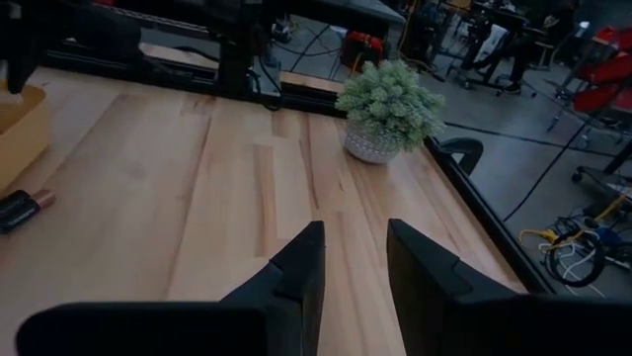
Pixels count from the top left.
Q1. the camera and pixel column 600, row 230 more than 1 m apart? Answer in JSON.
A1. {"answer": true}

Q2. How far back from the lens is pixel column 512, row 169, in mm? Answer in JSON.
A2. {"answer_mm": 2567}

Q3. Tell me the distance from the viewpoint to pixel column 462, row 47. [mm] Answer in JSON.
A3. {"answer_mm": 4341}

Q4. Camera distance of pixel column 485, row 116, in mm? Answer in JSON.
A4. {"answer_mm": 3358}

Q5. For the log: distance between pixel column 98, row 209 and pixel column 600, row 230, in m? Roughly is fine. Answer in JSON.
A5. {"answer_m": 2.52}

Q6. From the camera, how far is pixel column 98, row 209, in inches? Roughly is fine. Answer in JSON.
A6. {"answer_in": 12}

